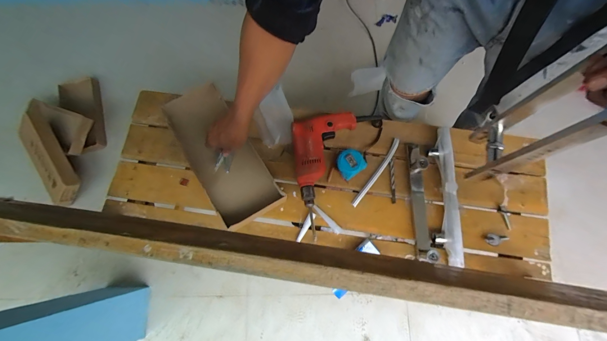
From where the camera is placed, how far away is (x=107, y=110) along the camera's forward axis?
1.172m

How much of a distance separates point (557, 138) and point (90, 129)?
4.659 feet

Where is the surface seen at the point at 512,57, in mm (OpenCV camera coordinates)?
(322, -174, 403)

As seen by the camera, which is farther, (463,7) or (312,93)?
(312,93)

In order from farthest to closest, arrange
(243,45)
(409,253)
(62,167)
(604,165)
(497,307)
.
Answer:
(604,165)
(62,167)
(409,253)
(243,45)
(497,307)

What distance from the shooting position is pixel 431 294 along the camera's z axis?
0.251m

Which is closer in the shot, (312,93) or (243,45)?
(243,45)

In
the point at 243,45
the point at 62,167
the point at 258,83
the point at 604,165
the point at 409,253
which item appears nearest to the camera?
the point at 243,45

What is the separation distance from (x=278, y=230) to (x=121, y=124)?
1.016 meters

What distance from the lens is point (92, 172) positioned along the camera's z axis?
106.7 cm

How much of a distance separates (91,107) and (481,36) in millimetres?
1542

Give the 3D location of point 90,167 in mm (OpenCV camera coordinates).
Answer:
(-859, -14, 1054)

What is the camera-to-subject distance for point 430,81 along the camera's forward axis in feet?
1.935

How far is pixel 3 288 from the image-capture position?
1009 mm

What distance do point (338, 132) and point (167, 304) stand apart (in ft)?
2.985

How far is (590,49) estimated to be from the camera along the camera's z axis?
17.31 inches

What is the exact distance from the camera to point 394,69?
61.2 cm

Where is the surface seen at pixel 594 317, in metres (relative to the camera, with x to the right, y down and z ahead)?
(0.273, 0.138, 0.245)

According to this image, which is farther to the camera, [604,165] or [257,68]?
[604,165]

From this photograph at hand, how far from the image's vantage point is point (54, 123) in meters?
1.066

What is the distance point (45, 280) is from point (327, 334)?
1113mm

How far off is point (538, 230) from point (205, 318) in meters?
1.074

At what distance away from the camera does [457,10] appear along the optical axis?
1.475 feet
